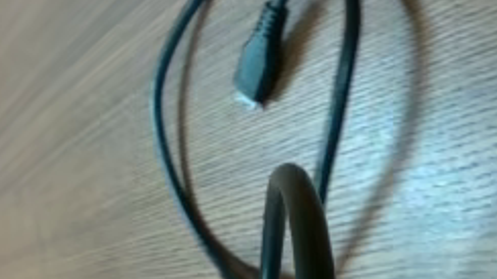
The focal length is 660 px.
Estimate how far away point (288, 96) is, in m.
0.258
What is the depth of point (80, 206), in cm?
40.7
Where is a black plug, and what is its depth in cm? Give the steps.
Position in the image: (261, 51)
Edge pixels: (248, 103), (275, 7)
Apparent size = sqrt((275 - 248)^2 + (103 - 7)^2) = 100 px
Physical size: about 4.0 cm
Depth = focal length * physical size / apparent size = 660 * 4.0 / 100 = 26.4 cm
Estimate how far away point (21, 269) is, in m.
0.491
